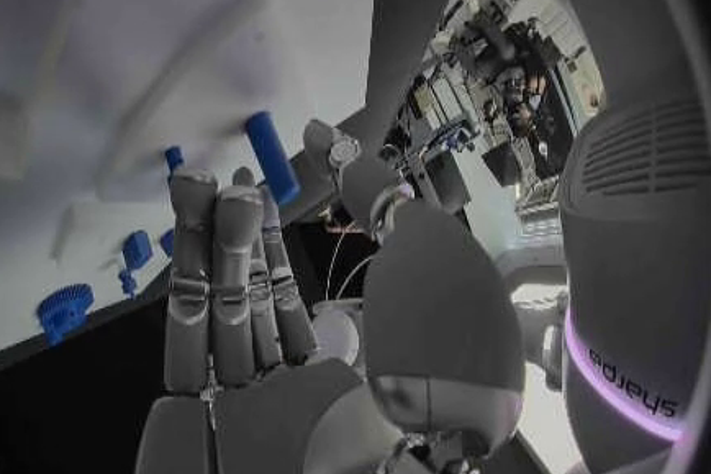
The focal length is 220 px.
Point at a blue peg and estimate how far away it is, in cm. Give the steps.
Pixel: (272, 158)
Opposite edges: (259, 164), (286, 152)
Span in the image = √((286 - 259)² + (164 - 152)²) = 30 px
Actual span ≈ 1.5 cm
Depth = focal length · actual span / span in the image = 220 · 1.5 / 30 = 11.0 cm
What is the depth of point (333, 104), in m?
0.170
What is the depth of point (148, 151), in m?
0.081
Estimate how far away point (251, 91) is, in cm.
10.0
